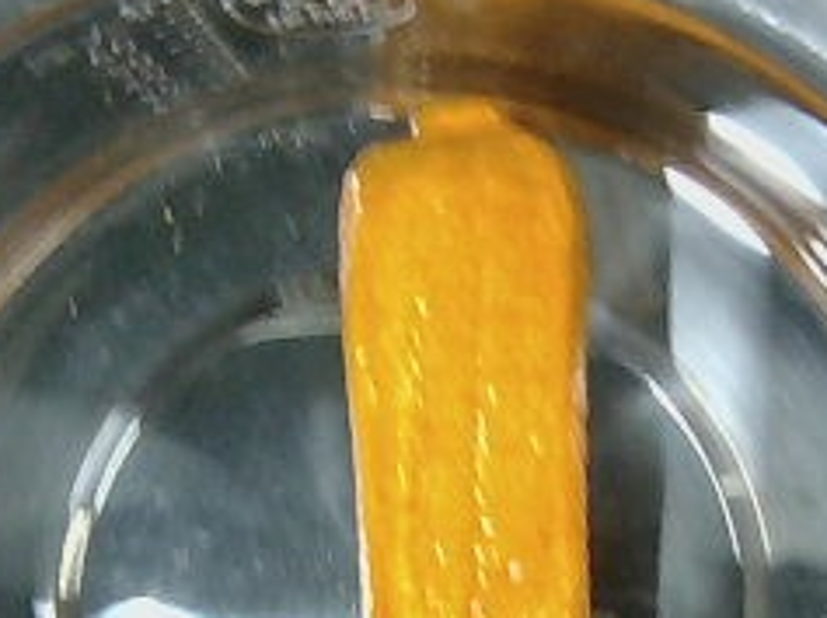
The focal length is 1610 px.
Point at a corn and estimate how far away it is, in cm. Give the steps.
Pixel: (458, 214)
Endpoints: (361, 508), (584, 508)
Size in the image = 584 - 361 = 223 px
Real size ≈ 3.6 cm
Depth = focal length * real size / size in the image = 1610 * 3.6 / 223 = 26.0 cm
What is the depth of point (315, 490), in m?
0.304
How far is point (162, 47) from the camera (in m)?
0.246
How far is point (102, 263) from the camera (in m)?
0.284
